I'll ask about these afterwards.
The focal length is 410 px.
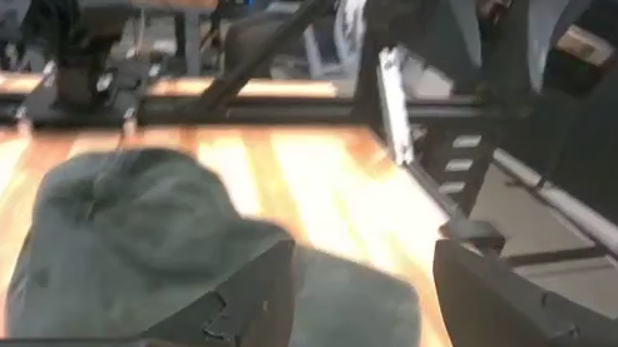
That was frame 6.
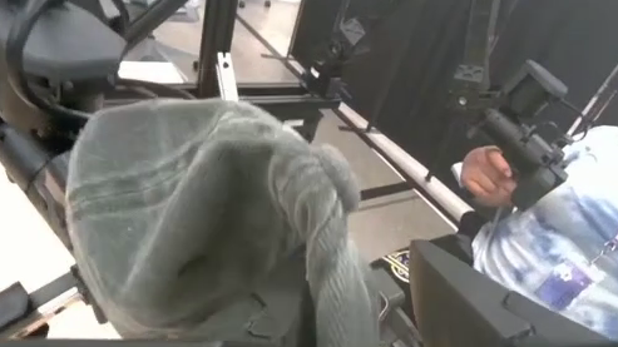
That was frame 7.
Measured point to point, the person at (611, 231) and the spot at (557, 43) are 131 cm apart.
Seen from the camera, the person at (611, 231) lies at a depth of 66 cm.
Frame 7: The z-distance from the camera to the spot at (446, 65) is 216 cm.
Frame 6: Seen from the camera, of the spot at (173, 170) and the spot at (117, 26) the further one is the spot at (117, 26).
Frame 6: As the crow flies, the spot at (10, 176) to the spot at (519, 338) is 46 cm.
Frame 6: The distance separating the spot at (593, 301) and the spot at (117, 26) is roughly 177 cm.
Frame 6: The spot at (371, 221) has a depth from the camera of 38 cm.
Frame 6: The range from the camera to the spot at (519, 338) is 6 cm.
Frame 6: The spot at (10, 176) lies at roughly 40 cm from the camera.
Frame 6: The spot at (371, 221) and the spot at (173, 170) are 19 cm apart.
